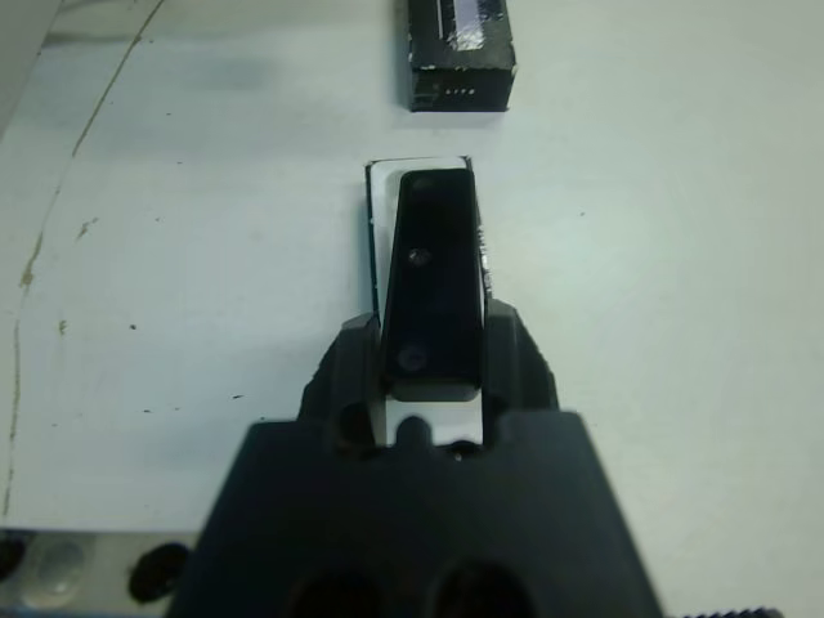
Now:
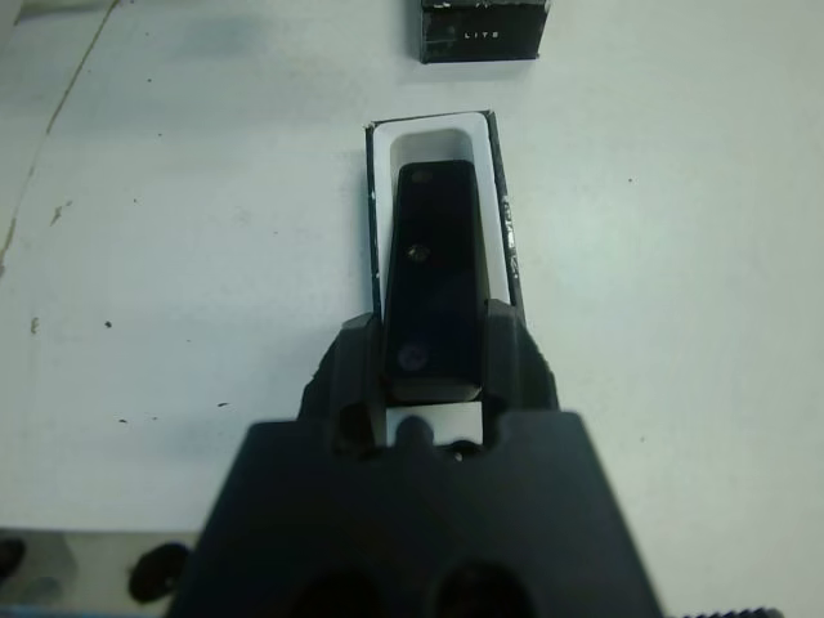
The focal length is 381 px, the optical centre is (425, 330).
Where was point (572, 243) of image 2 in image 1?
[535, 266]
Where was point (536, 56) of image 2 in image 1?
[505, 109]
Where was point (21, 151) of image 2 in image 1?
[47, 171]
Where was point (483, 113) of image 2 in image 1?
[462, 158]
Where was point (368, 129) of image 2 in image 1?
[367, 166]
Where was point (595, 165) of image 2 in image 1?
[554, 201]
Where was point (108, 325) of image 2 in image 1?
[132, 327]
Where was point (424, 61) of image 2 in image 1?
[412, 110]
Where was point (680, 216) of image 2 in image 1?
[624, 245]
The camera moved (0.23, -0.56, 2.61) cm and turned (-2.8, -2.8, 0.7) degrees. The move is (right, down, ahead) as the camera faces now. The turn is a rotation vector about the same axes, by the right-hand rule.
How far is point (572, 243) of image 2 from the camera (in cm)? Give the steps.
Same point in image 1: (535, 266)
Lens distortion: small
Without the rotation = (535, 266) rotated by (2.8, 2.8, -0.7) degrees = (556, 244)
Disparity in x = 556 - 572 = -16 px
Pixels from centre = 556 - 425 = 131 px
Depth = (focal length · move right - pixels from centre · move ahead) / disparity = (381 · 0.23 - 131 · 2.61) / (-16) = (87.63 - 341.91) / (-16) = -254.28 / (-16) = 15.9 cm
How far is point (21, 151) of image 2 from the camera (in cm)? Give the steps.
Same point in image 1: (47, 171)
Lens distortion: too large to triangulate
Depth ≈ 17.4 cm
